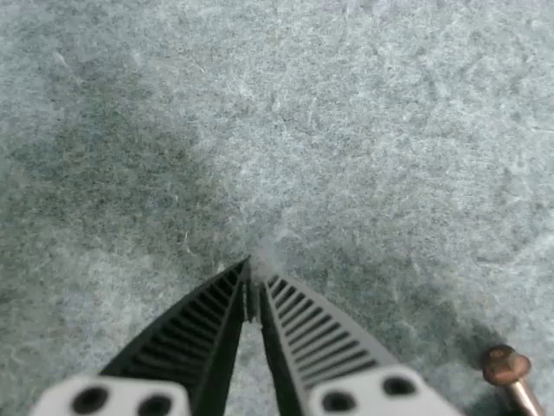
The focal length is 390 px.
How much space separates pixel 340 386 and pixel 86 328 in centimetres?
13.9

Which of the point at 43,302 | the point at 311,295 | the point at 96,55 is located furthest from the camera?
the point at 96,55

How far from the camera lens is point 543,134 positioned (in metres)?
0.20

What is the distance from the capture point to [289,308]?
10.3 cm

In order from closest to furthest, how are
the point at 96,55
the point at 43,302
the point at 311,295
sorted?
the point at 311,295, the point at 43,302, the point at 96,55

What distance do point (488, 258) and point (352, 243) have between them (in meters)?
0.07

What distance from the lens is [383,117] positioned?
19.9 cm

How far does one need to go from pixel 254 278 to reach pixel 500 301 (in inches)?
5.37

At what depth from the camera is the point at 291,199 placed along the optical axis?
188mm

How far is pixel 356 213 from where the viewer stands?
18.9 cm

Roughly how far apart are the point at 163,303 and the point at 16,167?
0.09 m

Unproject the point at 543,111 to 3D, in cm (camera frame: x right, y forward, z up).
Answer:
(14.1, 20.7, 5.1)

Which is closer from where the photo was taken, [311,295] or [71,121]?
[311,295]

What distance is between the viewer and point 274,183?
0.19 m

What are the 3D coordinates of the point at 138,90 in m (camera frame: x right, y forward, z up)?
(-0.068, 0.191, 0.057)

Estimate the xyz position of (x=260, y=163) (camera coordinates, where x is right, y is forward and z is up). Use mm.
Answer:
(-9, 189, 21)

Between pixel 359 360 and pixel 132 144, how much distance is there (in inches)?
5.85

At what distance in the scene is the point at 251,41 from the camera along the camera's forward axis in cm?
20.0

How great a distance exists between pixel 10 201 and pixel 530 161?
0.830 ft

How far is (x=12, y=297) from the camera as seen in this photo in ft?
0.56

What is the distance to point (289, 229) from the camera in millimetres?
185

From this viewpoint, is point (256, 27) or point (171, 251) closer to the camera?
point (171, 251)
